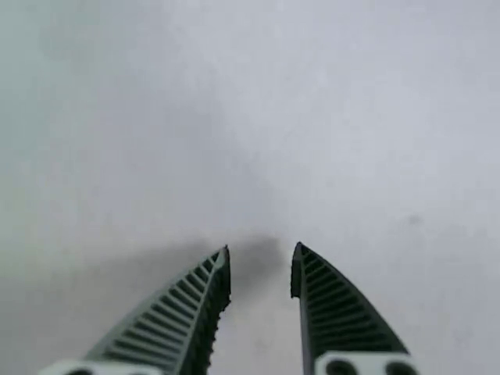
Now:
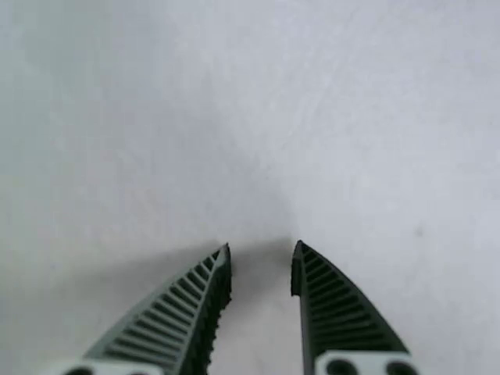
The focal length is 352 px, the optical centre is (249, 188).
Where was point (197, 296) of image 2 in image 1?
on the gripper
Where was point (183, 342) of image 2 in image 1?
on the gripper
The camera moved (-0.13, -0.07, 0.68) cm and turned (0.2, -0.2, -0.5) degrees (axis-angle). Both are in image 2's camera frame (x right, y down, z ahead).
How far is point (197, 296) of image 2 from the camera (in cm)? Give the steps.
In image 1: it moves with the camera, so can't triangulate
Estimated depth ~ 10.4 cm
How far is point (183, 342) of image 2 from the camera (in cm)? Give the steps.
In image 1: it moves with the camera, so can't triangulate
Estimated depth ~ 8.7 cm
